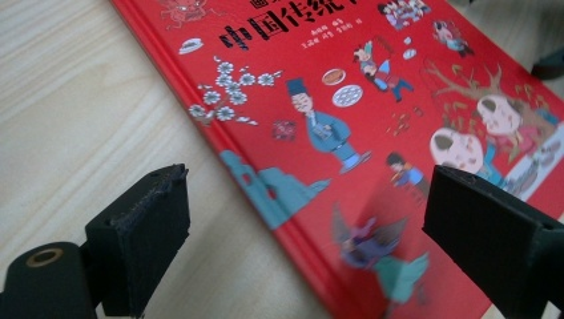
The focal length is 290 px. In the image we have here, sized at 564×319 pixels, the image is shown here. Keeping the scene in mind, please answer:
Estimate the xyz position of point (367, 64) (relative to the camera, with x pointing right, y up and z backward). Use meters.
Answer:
(0.045, 0.050, -0.150)

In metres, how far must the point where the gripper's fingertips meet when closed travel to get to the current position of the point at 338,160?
0.015

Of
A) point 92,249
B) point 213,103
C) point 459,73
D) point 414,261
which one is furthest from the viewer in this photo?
point 459,73

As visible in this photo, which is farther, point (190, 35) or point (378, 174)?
point (190, 35)

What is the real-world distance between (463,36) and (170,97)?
170mm

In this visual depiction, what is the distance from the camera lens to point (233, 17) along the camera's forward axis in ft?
0.492

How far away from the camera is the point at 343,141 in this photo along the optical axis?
0.120m

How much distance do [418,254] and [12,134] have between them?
165mm

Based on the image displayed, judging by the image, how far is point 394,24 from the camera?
0.166 meters

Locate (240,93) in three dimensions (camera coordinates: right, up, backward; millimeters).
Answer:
(-18, 29, -126)

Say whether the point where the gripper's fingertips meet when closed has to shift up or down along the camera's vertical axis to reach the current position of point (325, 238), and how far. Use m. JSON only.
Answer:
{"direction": "down", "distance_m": 0.020}

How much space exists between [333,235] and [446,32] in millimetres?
146

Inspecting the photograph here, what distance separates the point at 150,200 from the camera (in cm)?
6.9

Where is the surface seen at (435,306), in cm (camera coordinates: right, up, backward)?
(5.1, -4.9, -9.6)

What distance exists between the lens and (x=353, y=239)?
0.101 meters

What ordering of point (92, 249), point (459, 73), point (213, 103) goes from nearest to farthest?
point (92, 249) → point (213, 103) → point (459, 73)

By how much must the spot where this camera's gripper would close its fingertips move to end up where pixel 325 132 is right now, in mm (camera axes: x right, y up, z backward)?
(8, 19, -8)

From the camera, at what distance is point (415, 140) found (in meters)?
0.126

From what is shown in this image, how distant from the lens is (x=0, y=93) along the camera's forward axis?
0.124 metres

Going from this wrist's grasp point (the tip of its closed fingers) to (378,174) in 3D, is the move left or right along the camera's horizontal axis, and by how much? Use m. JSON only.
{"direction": "right", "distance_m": 0.028}

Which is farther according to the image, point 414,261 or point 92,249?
point 414,261

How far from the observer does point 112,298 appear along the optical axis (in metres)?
0.062

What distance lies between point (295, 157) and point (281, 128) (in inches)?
0.57

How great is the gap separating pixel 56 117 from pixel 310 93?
11.1 centimetres

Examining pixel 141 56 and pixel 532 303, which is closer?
pixel 532 303

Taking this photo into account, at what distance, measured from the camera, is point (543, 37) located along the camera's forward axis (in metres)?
0.197
